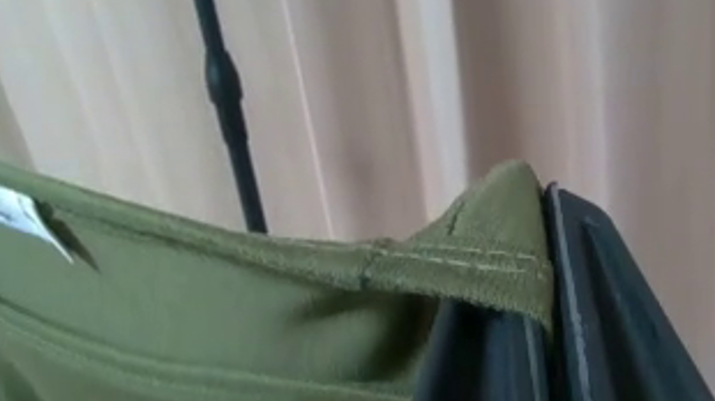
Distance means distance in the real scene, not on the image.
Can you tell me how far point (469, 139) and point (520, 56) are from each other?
149mm

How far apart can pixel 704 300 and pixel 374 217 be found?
1.348 ft

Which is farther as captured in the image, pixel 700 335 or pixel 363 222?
pixel 363 222

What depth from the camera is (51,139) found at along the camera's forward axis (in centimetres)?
131.5

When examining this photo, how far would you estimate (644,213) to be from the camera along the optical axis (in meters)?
0.717

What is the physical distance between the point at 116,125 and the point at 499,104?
24.57 inches

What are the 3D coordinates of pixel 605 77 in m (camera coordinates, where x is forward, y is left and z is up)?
(0.697, -0.237, 0.118)

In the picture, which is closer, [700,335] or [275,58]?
[700,335]

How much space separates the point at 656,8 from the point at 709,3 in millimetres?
53

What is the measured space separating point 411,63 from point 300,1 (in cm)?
16.8

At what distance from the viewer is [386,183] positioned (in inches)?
35.18

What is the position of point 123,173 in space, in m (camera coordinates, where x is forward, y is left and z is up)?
(1.208, 0.346, 0.037)

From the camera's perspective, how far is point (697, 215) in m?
0.670

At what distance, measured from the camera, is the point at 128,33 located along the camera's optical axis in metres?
1.035

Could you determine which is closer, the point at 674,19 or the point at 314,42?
the point at 674,19

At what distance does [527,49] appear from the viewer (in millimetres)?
690

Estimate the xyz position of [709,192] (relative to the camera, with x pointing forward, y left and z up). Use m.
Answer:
(0.652, -0.323, 0.008)

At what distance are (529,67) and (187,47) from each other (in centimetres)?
44.2

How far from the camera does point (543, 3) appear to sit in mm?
675

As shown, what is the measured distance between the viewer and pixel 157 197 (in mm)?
1162

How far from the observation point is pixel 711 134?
62.6 cm
